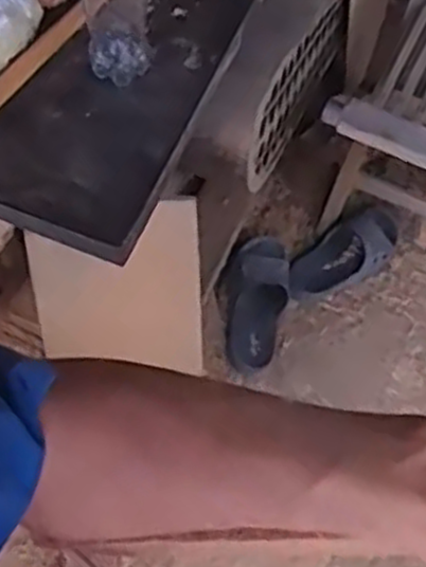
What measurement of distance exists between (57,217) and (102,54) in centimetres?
19.1

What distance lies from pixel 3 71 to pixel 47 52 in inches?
2.15

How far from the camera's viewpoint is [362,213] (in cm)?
177.6

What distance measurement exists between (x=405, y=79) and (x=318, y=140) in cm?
47.5

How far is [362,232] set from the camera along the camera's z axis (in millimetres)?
1764

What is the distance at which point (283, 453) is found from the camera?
1.180 ft

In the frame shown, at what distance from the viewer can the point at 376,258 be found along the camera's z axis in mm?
1746

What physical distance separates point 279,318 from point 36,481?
1.342m

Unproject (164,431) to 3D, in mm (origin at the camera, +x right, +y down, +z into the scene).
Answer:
(-22, 64, 373)

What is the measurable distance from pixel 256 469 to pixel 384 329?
1389mm

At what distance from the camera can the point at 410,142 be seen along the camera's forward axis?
1328 mm

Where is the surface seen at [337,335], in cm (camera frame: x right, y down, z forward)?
(25.0, 10.0, 170.4)

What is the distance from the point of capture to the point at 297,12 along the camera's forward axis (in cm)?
125.8

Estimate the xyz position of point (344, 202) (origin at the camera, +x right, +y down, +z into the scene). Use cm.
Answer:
(28.3, -17.8, 176.0)

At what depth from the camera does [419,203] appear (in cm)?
179.9

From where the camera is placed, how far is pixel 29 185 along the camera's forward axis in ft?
2.394

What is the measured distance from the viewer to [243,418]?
375 millimetres

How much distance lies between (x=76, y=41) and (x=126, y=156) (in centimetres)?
16.3
